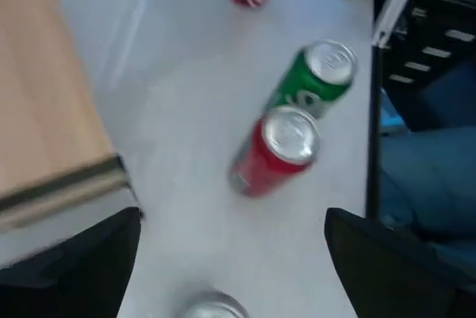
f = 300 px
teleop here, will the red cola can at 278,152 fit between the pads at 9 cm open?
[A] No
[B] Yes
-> B
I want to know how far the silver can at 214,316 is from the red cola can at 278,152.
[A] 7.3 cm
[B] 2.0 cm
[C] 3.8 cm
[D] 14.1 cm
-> D
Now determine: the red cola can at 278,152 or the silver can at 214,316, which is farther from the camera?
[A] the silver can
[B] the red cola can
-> B
